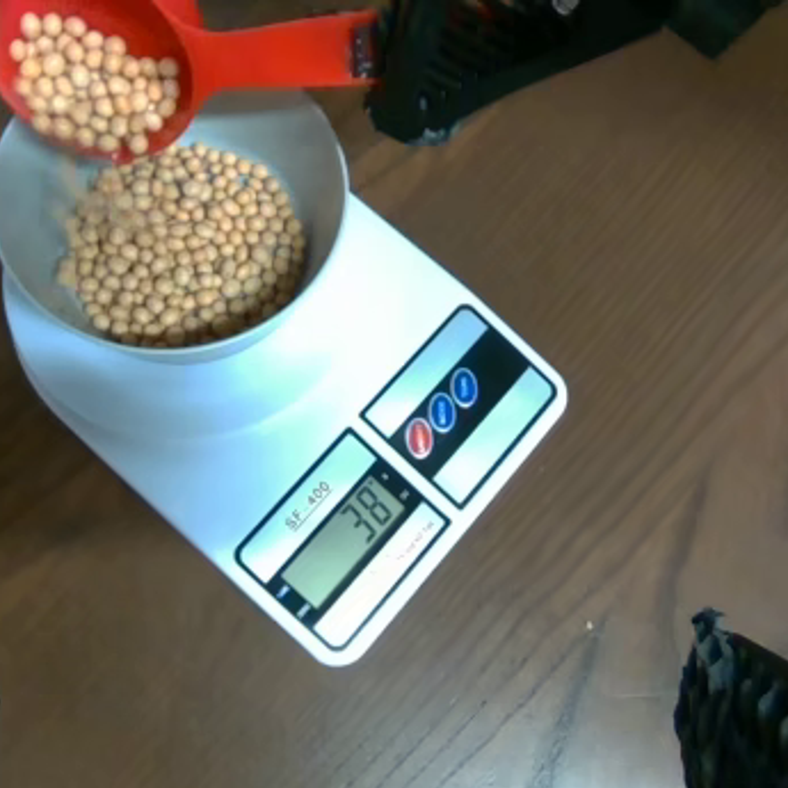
What tool-frame translation puts the tip on the bowl at pixel 314,186, in cm? Count left and up and forward as positive.
(0.8, 2.5, 21.8)
